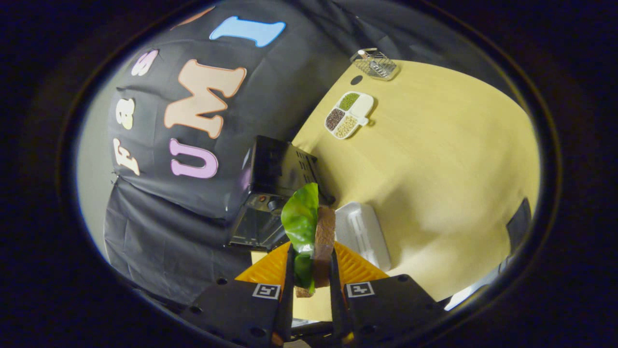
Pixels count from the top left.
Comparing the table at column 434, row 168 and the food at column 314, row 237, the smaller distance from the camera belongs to the food.
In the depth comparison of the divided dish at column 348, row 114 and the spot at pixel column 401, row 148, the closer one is the spot at pixel column 401, row 148.
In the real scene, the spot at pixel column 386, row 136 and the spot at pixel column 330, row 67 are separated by 0.456 m, point to point.
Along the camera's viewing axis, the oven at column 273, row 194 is 0.267 m out.
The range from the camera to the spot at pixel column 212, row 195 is 0.884 m.
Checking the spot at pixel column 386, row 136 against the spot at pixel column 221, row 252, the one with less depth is the spot at pixel column 386, row 136.
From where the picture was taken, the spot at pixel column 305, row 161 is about 0.426 m away.
